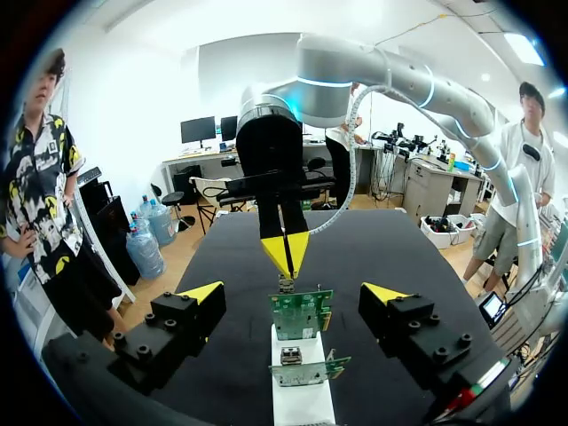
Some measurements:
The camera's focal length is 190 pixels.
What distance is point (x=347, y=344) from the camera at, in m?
0.242 m.

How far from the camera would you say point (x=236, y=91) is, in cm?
225.2 cm.

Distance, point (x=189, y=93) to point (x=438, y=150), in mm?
3998 mm.

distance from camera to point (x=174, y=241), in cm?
169.6 cm.

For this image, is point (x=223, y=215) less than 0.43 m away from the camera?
No.

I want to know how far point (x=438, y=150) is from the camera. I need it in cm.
207.4 cm.

